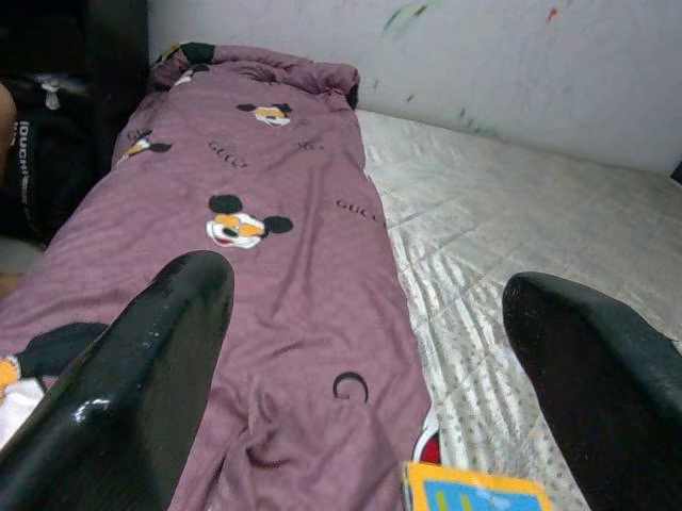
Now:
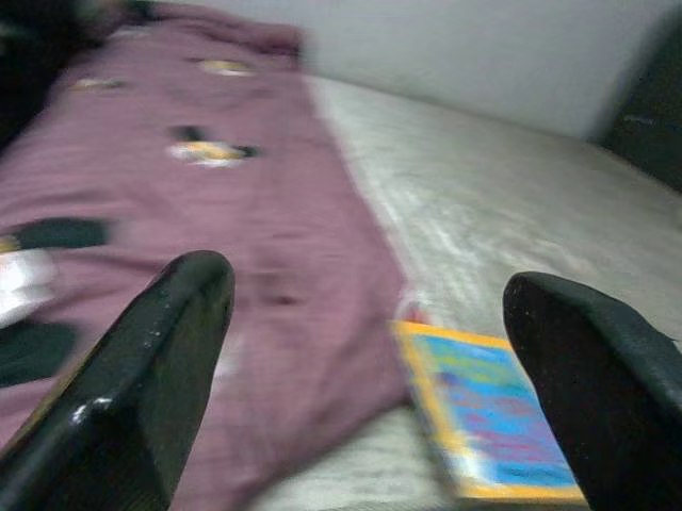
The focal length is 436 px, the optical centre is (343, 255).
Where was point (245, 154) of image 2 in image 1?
[281, 229]
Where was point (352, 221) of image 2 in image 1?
[380, 322]
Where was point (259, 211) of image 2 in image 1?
[283, 310]
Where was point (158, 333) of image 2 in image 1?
on the gripper
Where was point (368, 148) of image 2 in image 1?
[415, 207]
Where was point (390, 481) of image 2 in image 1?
out of view
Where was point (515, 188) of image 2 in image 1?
[576, 254]
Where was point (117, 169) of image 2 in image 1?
[150, 258]
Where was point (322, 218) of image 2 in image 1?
[349, 318]
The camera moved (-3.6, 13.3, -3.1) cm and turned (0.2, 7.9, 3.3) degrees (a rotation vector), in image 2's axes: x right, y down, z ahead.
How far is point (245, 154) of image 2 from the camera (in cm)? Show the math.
Match in image 1: (281, 229)
Lens distortion: small
With the camera's turn undone = (281, 229) rotated by (-0.2, -7.9, -3.3) degrees = (217, 235)
Shift in y = 235 - 154 = 81 px
Pixels from centre = 235 - 255 = -20 px
Depth = (focal length · move down - pixels from centre · move ahead) / shift = (436 · 13.3 - (-20) · (-3.1)) / 81 = (5798.8 - 62) / 81 = 5736.8 / 81 = 70.8 cm
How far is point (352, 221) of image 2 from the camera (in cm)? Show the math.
Match in image 1: (380, 322)
Lens distortion: small
With the camera's turn undone = (380, 322) rotated by (-0.2, -7.9, -3.3) degrees = (324, 323)
Shift in y = 323 - 221 = 102 px
Pixels from centre = 323 - 255 = 68 px
Depth = (focal length · move down - pixels from centre · move ahead) / shift = (436 · 13.3 - 68 · (-3.1)) / 102 = (5798.8 - (-210.8)) / 102 = 6009.6 / 102 = 58.9 cm
